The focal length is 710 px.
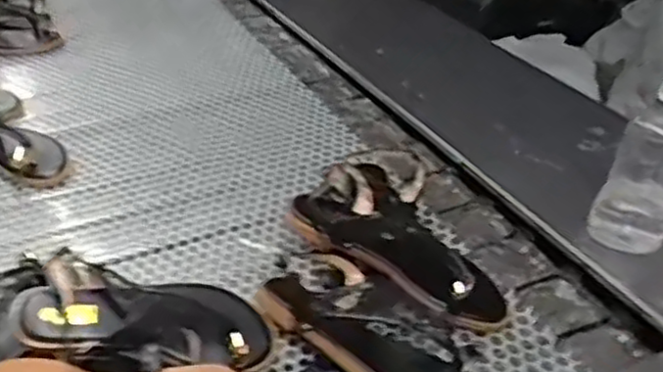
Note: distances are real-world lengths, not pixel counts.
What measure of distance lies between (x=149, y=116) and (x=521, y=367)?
573 millimetres

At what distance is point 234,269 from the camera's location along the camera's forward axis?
0.75 meters

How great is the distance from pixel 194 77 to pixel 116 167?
10.17 inches

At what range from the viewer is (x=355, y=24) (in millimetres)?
1330

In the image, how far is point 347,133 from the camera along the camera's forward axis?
97.4 cm

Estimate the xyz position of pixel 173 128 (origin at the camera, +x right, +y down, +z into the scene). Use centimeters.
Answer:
(-21.6, -7.9, 95.0)

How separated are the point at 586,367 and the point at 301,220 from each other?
0.956 ft

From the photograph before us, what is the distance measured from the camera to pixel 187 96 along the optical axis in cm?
103.0

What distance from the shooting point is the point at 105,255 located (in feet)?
2.46

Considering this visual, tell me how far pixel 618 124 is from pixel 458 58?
29.8 centimetres

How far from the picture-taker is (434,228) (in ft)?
2.77

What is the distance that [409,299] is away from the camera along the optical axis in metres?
0.72

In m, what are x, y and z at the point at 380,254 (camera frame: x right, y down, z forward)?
(0.044, 0.067, 0.728)

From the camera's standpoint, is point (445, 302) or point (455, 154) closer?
point (445, 302)

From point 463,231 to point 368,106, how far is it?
27.0 centimetres

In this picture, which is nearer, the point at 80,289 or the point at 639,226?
the point at 80,289

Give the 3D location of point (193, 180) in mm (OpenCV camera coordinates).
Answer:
(-172, -7, 866)

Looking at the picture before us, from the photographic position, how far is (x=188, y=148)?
0.92 m

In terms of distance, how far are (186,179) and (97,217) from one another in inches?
4.83

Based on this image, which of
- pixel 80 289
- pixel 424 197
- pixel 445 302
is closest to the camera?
pixel 80 289

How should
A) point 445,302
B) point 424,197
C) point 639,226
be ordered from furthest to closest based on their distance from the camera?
point 424,197, point 639,226, point 445,302

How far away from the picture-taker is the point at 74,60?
1.12 meters

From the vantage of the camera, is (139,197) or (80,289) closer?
(80,289)
